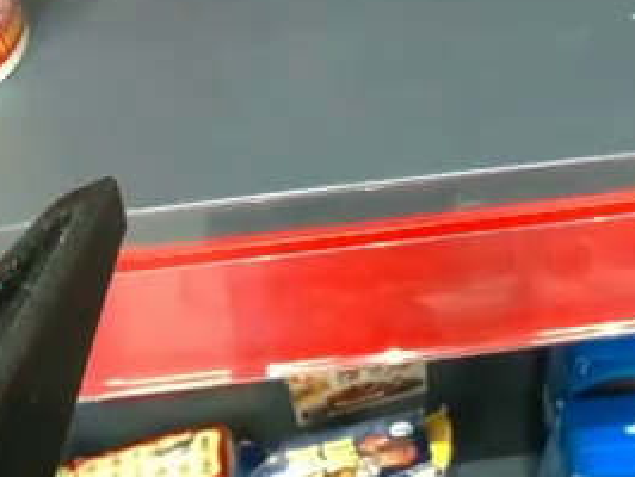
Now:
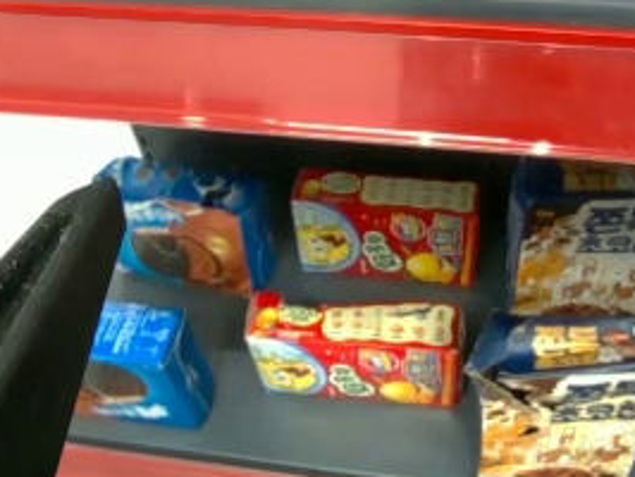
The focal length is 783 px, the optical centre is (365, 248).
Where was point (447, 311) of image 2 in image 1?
[212, 436]
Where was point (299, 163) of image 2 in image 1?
hidden
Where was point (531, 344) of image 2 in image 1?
[285, 473]
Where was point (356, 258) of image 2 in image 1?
hidden
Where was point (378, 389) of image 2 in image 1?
out of view
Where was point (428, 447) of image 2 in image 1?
out of view
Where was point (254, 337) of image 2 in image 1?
out of view
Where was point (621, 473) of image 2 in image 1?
out of view
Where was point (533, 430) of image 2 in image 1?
out of view
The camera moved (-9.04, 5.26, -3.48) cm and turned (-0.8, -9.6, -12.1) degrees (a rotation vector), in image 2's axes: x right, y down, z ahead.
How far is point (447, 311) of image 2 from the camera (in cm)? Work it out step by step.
Same point in image 1: (212, 436)
Lens distortion: small
Without the rotation = (212, 436) rotated by (0.8, 9.6, 12.1) degrees = (311, 399)
Parallax in x = 311 − 447 = -136 px
Pixels from centre = 311 − 365 = -54 px
Depth = (focal length × move right − pixels from centre × move ahead) ÷ parallax = (783 × (-9.04) − (-54) × (-3.48)) ÷ (-136) = (-7078.32 − 187.92) ÷ (-136) = -7266.24 ÷ (-136) = 53.4 cm
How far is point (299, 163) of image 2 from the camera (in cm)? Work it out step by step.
Same point in image 1: hidden, so can't triangulate
Depth by eye ≈ 63.2 cm
